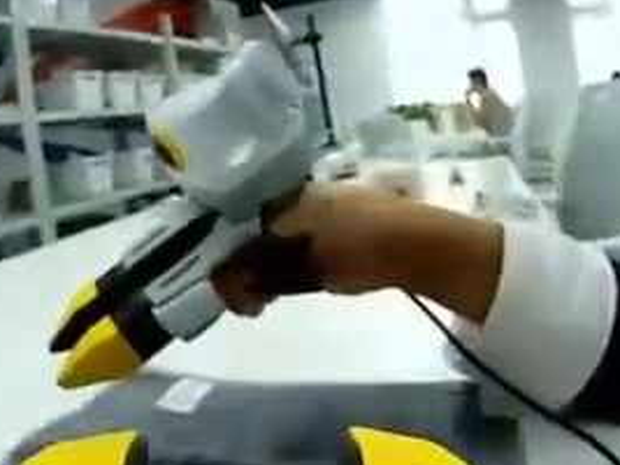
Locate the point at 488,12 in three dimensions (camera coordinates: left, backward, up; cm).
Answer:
(-214.0, -503.4, 246.8)

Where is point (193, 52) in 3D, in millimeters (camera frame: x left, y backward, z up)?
(1047, -4287, 1679)

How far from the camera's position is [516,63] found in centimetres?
500.7

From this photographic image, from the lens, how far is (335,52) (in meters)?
5.707

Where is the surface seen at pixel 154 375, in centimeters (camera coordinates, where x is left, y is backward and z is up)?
(14.3, -43.6, -13.6)

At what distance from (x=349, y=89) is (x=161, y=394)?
221.60 inches

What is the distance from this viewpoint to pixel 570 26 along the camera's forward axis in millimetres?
4727

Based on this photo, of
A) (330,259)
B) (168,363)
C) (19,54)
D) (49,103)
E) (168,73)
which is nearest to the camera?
(330,259)

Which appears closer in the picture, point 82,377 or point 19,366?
point 82,377

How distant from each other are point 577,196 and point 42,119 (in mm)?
2585

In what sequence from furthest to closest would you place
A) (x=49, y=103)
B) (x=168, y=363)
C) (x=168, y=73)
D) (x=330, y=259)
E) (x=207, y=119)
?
(x=168, y=73) > (x=49, y=103) > (x=168, y=363) > (x=330, y=259) > (x=207, y=119)

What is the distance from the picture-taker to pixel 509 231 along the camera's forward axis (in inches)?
10.91

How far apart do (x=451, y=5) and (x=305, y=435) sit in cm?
581.3

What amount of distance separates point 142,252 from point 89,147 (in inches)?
143.21

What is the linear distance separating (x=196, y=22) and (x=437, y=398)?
512.4 centimetres

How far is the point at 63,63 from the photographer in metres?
3.149

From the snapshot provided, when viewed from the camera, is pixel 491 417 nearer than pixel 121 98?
Yes

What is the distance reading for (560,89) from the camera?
487.8 cm

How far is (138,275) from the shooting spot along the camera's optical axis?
27.3cm

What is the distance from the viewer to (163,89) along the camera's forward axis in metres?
3.589

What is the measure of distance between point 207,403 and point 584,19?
5.955m

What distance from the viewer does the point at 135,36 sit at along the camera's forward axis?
10.336 feet

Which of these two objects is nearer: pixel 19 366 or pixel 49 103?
pixel 19 366
